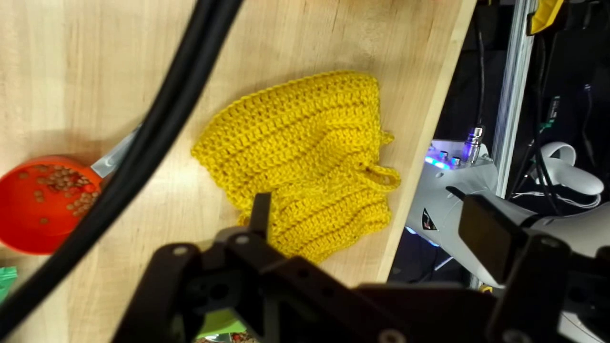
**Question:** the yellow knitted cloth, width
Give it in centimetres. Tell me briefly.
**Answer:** Around 15.4 centimetres, I'd say.

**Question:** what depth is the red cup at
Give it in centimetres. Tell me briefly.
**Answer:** 28.9 centimetres.

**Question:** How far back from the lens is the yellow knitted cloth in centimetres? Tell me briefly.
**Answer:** Maybe 31.3 centimetres.

